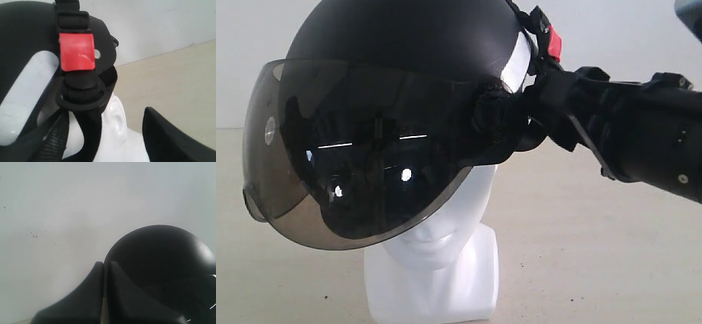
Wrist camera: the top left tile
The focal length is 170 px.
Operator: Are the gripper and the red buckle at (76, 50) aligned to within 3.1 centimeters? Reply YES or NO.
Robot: NO
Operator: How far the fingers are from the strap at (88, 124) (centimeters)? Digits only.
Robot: 1.8
